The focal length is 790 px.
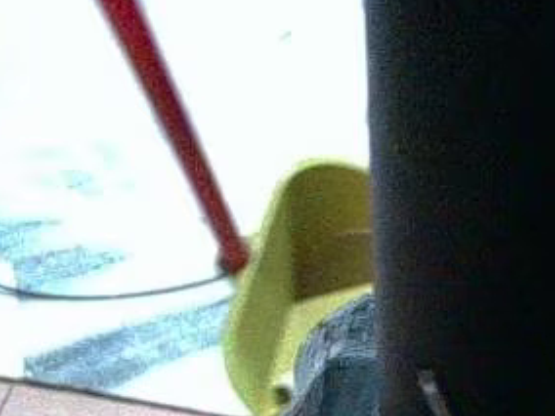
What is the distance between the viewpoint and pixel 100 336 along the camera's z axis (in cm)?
101.0

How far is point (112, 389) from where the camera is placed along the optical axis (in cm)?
95.9

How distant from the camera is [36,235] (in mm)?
1128

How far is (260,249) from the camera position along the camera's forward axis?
67.5cm

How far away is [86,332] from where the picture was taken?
1014mm

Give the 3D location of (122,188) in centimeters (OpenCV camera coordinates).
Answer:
(-22.0, -2.5, 120.8)

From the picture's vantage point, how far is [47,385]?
96.1 cm

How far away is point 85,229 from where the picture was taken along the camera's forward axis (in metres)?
1.14

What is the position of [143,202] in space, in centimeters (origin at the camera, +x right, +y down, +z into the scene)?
(-18.8, -0.6, 119.0)

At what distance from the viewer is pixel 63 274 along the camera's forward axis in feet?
3.54

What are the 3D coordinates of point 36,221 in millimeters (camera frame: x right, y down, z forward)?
(-321, 22, 1146)

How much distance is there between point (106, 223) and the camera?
1152mm
